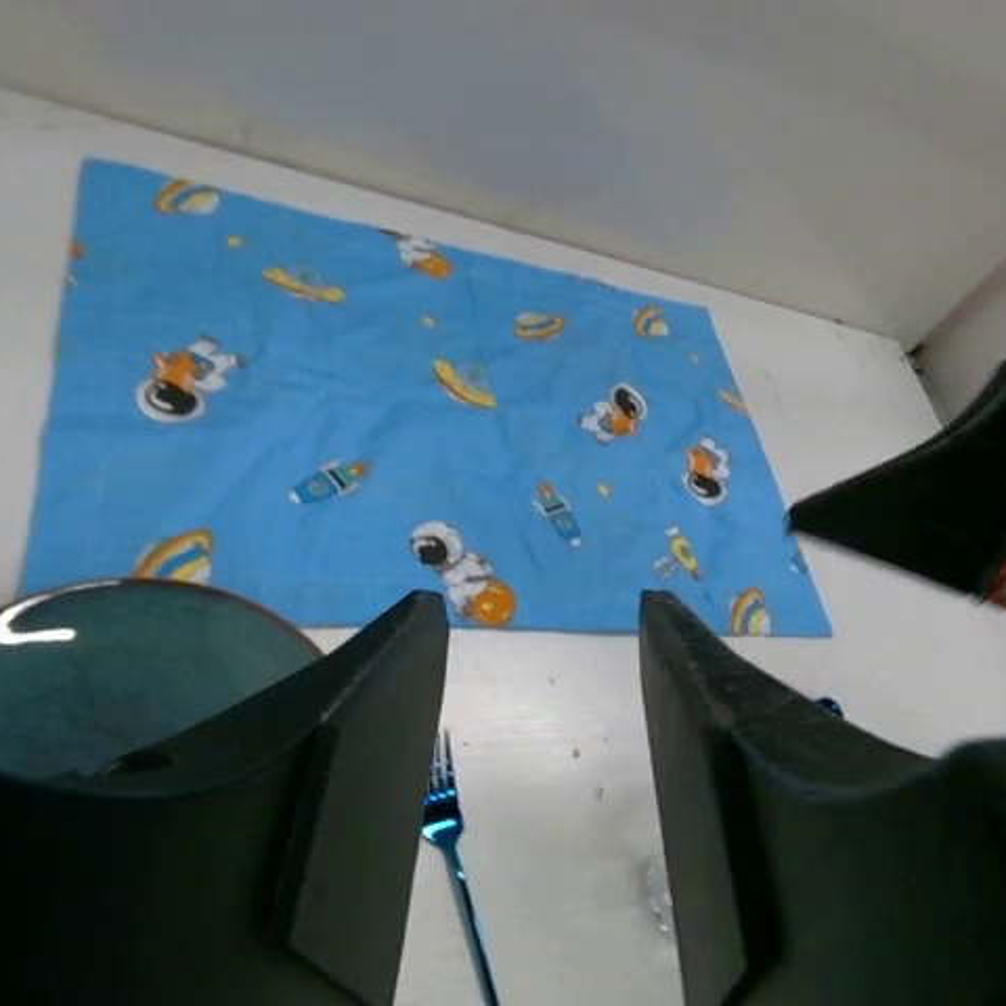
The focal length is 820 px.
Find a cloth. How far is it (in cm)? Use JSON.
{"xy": [319, 418], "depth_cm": 53.8}
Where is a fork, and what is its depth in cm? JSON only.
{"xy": [445, 822], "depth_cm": 43.1}
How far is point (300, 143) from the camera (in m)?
0.649
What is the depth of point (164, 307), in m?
0.529
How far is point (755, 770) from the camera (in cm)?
6.7
